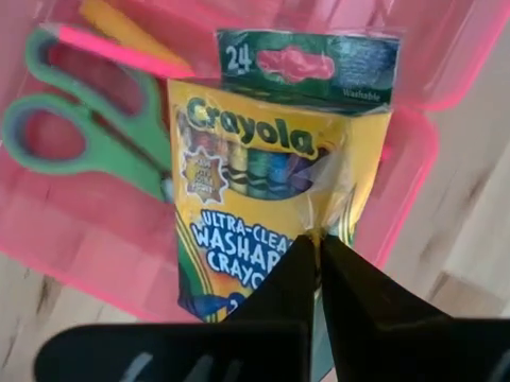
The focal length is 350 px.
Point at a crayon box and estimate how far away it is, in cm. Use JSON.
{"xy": [278, 128], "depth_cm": 10.1}
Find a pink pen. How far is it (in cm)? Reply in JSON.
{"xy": [73, 36], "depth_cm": 16.0}
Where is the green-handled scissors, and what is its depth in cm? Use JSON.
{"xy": [108, 157], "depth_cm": 16.7}
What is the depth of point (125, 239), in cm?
17.4
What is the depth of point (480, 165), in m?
0.163
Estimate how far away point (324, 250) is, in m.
0.092
